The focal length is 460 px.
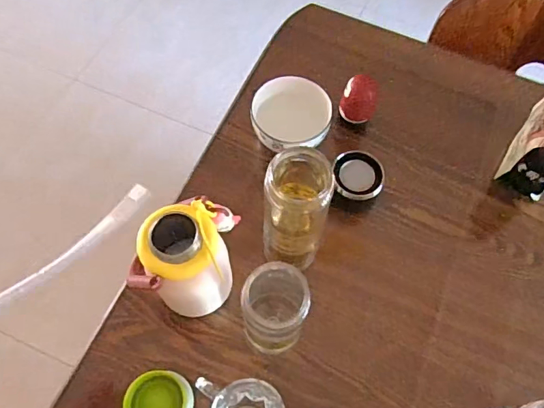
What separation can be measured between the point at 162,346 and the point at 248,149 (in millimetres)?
313

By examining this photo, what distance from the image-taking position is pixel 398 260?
61.4 centimetres

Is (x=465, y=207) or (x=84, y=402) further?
(x=465, y=207)

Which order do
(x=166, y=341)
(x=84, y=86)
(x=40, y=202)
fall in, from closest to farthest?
(x=166, y=341), (x=40, y=202), (x=84, y=86)

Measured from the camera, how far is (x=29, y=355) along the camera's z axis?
4.045 ft

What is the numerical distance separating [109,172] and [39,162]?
21.5 centimetres

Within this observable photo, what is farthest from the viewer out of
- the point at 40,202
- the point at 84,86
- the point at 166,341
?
the point at 84,86

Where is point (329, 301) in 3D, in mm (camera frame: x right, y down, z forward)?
(74, 125, 590)

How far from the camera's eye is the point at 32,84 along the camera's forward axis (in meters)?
1.815

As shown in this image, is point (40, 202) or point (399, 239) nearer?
point (399, 239)

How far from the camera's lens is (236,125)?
70.9 cm

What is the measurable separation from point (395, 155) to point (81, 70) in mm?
1586

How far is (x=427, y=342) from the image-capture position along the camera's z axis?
0.572m

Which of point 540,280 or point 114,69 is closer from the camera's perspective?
point 540,280

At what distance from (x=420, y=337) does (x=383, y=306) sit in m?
0.059

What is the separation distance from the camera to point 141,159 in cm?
146.5

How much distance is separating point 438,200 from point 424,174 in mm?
44

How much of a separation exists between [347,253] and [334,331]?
103 millimetres

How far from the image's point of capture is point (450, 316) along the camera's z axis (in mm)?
590

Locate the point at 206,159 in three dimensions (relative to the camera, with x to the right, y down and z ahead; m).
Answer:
(-0.097, -0.067, 0.695)

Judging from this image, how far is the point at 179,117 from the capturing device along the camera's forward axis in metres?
1.511

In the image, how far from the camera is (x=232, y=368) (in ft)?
1.838

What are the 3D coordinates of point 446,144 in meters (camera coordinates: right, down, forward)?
(0.263, -0.090, 0.685)
